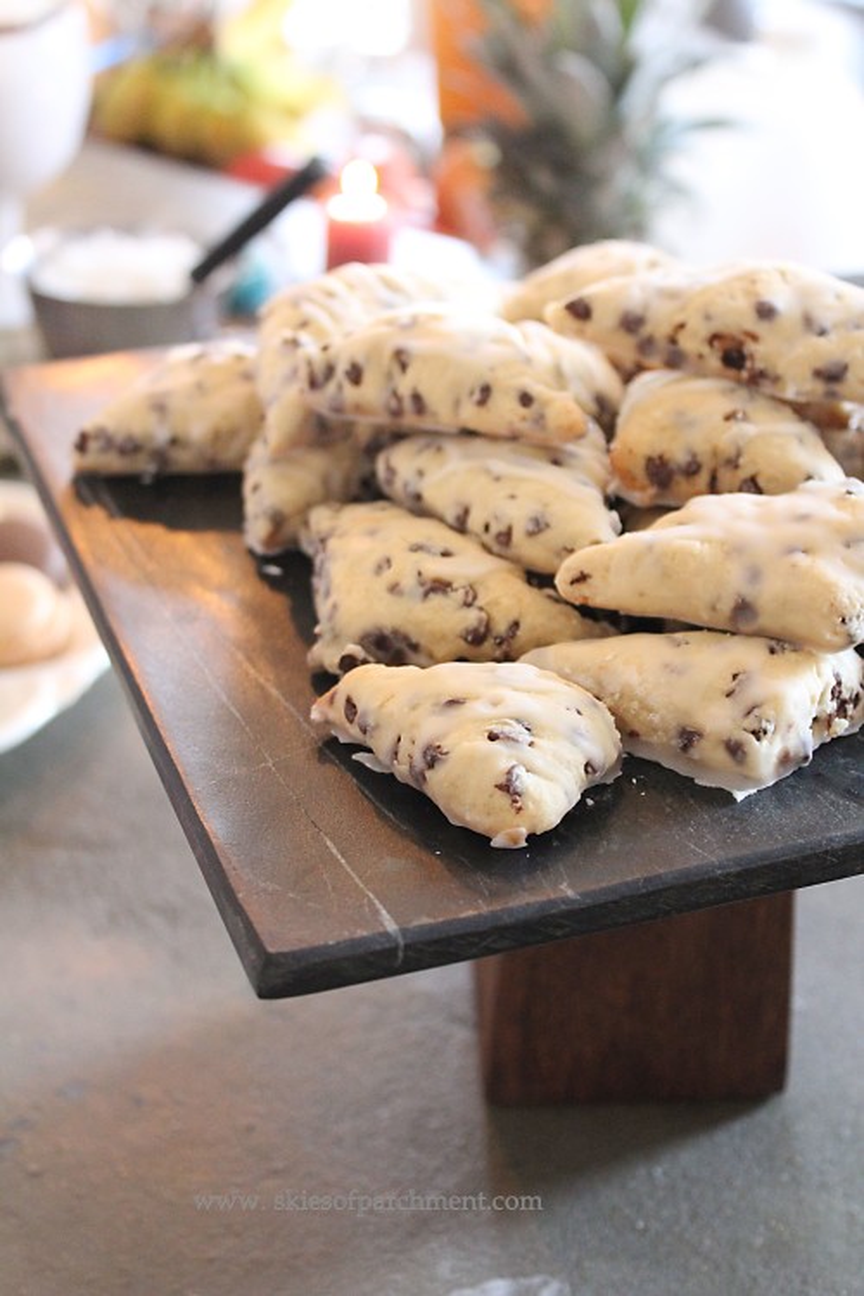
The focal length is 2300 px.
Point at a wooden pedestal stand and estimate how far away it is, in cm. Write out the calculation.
Position in the image: (641, 1010)
Endpoints: (482, 1041), (790, 978)
Span in pixels = sqrt((790 - 482)^2 + (1041 - 978)^2) = 314 px
Actual span: about 10.9 cm
Distance = focal length * actual span / span in pixels = 2300 * 10.9 / 314 = 79.8 cm
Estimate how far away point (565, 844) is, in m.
0.653
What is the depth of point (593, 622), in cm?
71.8
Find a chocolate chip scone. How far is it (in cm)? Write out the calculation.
Position in the image: (463, 375)
Endpoints: (308, 365), (619, 389)
Span in pixels = sqrt((619 - 308)^2 + (389 - 365)^2) = 312 px
Actual span: about 10.1 cm
Distance = focal length * actual span / span in pixels = 2300 * 10.1 / 312 = 74.5 cm
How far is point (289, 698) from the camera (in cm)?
71.5
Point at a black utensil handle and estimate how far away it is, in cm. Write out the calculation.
Position in the image: (260, 218)
Endpoints: (190, 279), (322, 161)
Span in pixels = sqrt((322 - 190)^2 + (279 - 161)^2) = 177 px
Actual span: about 7.7 cm
Distance = focal length * actual span / span in pixels = 2300 * 7.7 / 177 = 100.1 cm
